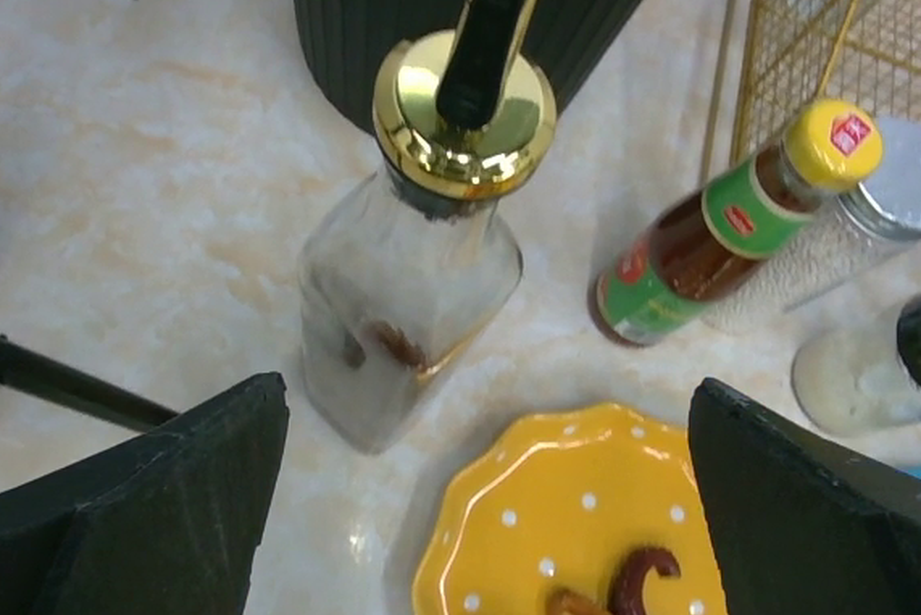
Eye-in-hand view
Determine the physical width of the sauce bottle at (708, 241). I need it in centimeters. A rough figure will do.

Roughly 4 cm.

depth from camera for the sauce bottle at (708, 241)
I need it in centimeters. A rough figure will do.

Roughly 30 cm.

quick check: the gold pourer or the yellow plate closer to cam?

The gold pourer.

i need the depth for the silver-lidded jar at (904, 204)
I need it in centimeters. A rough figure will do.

Roughly 29 cm.

